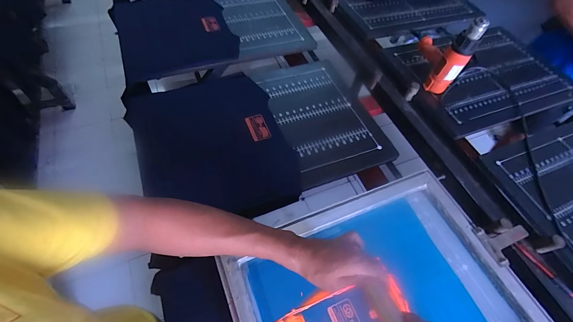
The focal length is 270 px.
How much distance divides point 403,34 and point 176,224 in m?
0.985

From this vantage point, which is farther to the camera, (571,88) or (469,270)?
(571,88)

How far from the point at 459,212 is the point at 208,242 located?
0.527 m

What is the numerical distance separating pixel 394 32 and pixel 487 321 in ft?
2.942

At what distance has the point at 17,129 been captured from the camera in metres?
1.033

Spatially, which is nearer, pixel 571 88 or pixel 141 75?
pixel 141 75

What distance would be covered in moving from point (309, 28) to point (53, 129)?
5.187 ft

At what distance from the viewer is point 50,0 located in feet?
6.622

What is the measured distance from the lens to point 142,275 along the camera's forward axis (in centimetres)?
121.8

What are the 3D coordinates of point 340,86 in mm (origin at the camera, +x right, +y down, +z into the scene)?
(159, -220, 807)

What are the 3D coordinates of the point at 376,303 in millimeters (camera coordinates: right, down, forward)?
(120, 190, 364)

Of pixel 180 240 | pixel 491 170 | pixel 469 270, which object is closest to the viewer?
pixel 180 240

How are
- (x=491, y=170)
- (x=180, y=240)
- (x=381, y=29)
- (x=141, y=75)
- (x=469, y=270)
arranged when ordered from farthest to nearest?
(x=381, y=29) → (x=141, y=75) → (x=491, y=170) → (x=469, y=270) → (x=180, y=240)

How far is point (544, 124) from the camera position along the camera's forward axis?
79.1 centimetres

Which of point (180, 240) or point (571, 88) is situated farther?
point (571, 88)

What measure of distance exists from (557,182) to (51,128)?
2224 millimetres

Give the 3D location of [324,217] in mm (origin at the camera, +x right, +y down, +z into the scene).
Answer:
(78, 115, 562)

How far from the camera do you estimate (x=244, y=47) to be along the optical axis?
2.824ft

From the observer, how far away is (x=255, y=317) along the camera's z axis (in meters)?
0.454

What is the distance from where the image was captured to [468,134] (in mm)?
750

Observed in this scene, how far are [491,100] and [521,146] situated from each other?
0.177 metres

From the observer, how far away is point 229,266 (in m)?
0.492

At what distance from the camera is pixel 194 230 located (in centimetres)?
36.9
